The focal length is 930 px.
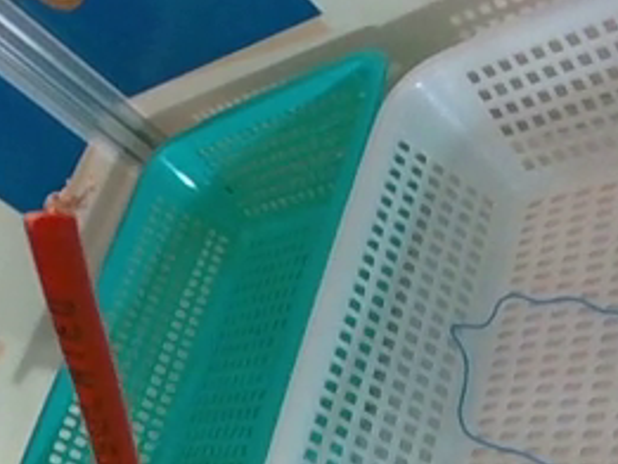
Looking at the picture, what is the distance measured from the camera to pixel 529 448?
0.517 metres

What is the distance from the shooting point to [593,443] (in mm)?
495

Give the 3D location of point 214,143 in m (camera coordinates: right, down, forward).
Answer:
(-0.079, -0.073, 0.778)

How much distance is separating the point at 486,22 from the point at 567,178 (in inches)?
4.80

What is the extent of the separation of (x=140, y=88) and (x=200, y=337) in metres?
0.238

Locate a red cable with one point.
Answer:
(91, 413)

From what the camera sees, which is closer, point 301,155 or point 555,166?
point 555,166

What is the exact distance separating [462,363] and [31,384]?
0.409 meters

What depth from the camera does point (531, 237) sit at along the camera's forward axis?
607mm

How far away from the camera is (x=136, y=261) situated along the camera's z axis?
762mm

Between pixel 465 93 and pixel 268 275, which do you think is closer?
pixel 465 93

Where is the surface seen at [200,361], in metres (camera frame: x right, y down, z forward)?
(-0.090, 0.107, 0.763)

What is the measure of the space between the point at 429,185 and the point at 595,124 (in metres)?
0.098

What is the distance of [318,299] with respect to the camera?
537 mm

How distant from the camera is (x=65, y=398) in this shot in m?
0.690

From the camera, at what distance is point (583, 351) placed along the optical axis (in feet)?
1.744

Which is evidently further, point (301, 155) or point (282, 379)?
point (301, 155)

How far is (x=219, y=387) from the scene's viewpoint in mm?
728
